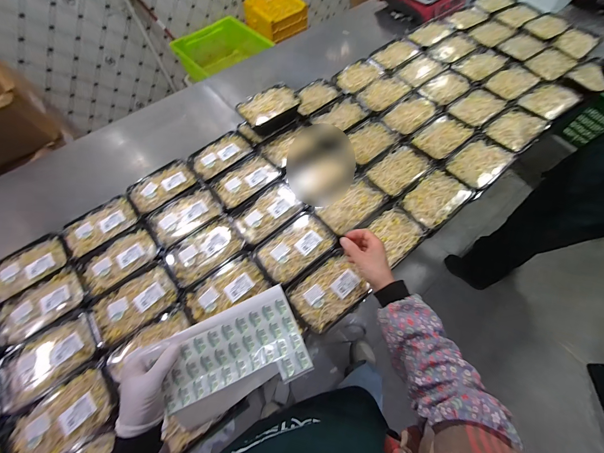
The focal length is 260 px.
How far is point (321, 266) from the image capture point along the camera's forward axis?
0.600m

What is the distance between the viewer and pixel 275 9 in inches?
78.28

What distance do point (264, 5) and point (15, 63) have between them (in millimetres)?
1635

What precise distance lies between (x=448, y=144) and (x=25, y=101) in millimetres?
1863

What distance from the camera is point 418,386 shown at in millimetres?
387

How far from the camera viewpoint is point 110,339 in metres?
0.545

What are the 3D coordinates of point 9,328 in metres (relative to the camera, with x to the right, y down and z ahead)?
(-0.632, 0.221, 0.555)

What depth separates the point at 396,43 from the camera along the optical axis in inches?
39.78

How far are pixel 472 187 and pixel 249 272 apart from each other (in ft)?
1.992

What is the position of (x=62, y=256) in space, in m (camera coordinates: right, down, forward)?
(-0.601, 0.077, 0.645)

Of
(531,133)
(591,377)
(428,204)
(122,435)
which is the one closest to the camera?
(122,435)

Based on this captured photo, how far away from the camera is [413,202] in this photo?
2.185ft

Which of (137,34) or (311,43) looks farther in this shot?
(137,34)

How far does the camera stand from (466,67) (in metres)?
0.917

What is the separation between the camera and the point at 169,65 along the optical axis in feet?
6.569

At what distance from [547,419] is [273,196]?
67.52 inches

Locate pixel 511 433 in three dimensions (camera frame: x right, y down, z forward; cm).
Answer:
(25.3, 25.0, 31.2)

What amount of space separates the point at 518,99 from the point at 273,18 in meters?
1.878

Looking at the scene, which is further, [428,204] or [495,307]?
[495,307]

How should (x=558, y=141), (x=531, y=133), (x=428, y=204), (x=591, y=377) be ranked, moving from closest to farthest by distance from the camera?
(x=428, y=204), (x=531, y=133), (x=591, y=377), (x=558, y=141)

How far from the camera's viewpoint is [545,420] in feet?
4.091

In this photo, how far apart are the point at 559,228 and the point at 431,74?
809mm
